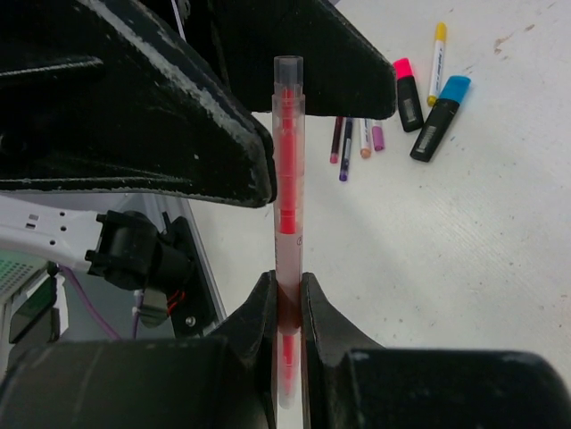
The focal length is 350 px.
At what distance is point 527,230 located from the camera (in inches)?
12.30

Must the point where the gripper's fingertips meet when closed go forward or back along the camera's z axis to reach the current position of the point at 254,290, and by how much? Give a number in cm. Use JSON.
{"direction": "back", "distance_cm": 3.5}

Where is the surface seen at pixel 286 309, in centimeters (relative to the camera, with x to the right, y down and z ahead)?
(-0.2, 3.2, 12.5)

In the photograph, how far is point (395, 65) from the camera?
447 millimetres

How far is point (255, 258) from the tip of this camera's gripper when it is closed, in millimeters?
331

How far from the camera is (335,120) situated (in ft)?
1.60

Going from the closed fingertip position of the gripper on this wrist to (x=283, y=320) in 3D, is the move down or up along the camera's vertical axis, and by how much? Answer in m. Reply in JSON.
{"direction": "down", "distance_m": 0.018}

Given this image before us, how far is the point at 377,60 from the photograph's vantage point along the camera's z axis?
86mm

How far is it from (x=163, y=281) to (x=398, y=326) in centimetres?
31.1

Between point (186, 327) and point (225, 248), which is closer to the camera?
point (186, 327)

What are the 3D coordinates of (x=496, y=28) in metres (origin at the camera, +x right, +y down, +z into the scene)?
(0.239, -0.225, 0.406)

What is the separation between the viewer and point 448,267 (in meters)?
0.34

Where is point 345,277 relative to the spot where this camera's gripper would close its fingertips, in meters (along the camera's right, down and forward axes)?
(0.061, 0.046, 0.242)

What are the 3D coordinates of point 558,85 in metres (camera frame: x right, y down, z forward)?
(0.264, -0.134, 0.345)

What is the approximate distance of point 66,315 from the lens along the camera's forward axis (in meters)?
0.67

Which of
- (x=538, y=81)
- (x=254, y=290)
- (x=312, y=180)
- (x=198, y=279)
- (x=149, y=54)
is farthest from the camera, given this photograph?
(x=198, y=279)

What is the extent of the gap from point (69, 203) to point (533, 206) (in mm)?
740

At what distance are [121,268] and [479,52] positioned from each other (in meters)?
0.49

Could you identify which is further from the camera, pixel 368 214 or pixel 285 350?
pixel 368 214

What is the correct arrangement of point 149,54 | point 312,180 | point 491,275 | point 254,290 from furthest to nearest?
point 312,180, point 491,275, point 254,290, point 149,54

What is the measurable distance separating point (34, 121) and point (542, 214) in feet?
1.20

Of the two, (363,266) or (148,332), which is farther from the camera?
(148,332)

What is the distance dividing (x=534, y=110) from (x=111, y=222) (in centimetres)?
47.5

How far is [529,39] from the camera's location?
0.38 metres

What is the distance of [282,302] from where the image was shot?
0.12 m

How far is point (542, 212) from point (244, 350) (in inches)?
13.27

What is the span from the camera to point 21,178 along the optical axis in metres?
0.08
